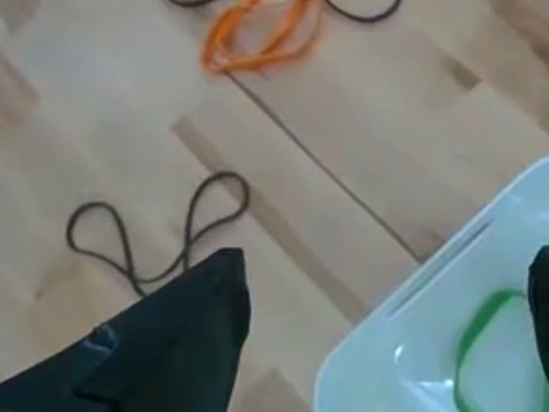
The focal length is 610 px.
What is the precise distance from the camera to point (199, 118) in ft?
1.13

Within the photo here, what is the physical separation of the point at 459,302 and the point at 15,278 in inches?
9.84

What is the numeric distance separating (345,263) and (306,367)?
0.06m

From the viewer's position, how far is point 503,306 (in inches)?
10.66

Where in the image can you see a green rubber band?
[504, 367]

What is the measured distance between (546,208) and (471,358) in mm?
77

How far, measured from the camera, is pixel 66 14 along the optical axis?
0.39 m

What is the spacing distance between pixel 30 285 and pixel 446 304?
233 millimetres

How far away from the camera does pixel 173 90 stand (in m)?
0.35

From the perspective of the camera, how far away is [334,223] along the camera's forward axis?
0.31m

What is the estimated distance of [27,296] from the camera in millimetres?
364

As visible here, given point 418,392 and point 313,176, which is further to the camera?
point 313,176

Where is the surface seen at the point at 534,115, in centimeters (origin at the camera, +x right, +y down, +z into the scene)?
(12.7, -4.4, 28.3)

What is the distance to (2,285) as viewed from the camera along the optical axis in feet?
1.22

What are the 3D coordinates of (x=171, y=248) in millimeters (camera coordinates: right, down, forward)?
(-54, 22, 338)

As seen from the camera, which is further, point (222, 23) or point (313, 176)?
point (222, 23)

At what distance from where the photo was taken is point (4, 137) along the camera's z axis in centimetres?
38.8

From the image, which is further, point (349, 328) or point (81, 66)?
point (81, 66)
